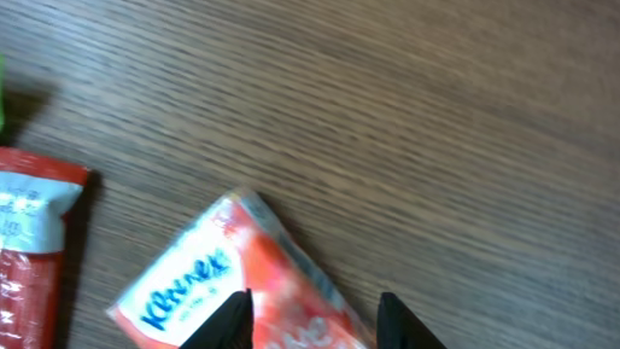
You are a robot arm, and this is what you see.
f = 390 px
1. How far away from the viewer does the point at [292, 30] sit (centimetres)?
Roughly 14.2 cm from the viewpoint.
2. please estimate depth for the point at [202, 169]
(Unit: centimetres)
The point at [202, 169] sits about 14.0 cm away.
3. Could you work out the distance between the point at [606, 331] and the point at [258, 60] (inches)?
Roughly 6.5 in in a straight line.
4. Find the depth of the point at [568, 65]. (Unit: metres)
0.146 m.
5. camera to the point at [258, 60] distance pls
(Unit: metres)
Maybe 0.141 m.
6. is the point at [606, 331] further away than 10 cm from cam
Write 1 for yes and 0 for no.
1
